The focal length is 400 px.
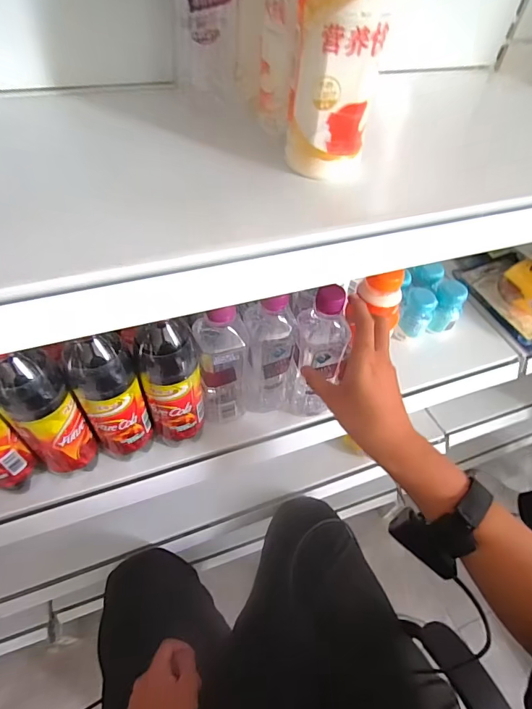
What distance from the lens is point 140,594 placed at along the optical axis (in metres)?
0.627

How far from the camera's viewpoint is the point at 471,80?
0.607 m

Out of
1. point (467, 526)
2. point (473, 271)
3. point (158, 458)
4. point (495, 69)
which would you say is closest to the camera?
point (467, 526)

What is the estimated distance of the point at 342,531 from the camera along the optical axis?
65.0cm

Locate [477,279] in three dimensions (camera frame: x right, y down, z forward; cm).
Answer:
(37.0, -13.1, 70.5)

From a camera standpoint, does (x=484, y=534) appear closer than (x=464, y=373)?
Yes

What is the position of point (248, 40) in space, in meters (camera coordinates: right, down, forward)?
(-0.016, -0.296, 0.391)

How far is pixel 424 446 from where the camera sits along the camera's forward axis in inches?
14.81

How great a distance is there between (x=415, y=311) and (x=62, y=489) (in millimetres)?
535

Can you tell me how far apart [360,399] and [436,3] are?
56.3 cm

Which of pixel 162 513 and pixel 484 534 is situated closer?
pixel 484 534

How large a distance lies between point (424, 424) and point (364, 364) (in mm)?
599

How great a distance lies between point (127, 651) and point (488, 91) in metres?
0.993

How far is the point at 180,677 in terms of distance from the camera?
0.477 meters

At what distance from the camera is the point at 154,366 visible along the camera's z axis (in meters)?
0.398

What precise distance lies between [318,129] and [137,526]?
68.1 centimetres

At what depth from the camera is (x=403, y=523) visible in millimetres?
399

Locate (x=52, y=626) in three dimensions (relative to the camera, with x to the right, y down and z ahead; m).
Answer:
(-0.464, 0.592, 0.861)

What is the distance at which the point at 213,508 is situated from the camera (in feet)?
2.515

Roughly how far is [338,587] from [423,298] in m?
0.444

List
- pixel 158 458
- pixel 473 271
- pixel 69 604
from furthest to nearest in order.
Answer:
pixel 69 604, pixel 473 271, pixel 158 458

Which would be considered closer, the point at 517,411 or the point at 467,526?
the point at 467,526

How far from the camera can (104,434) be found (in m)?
0.445
